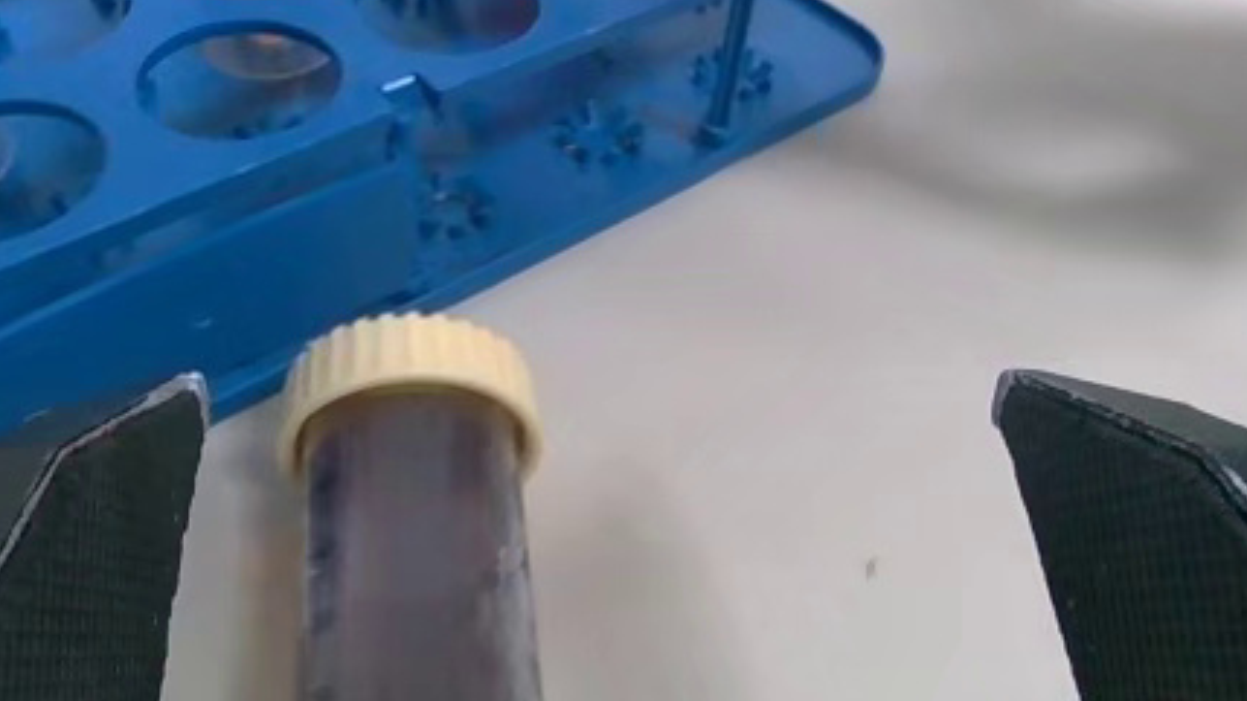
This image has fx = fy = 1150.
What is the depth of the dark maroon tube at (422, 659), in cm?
12.6
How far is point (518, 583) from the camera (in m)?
0.13
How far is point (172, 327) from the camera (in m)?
0.16
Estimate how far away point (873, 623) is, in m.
0.15
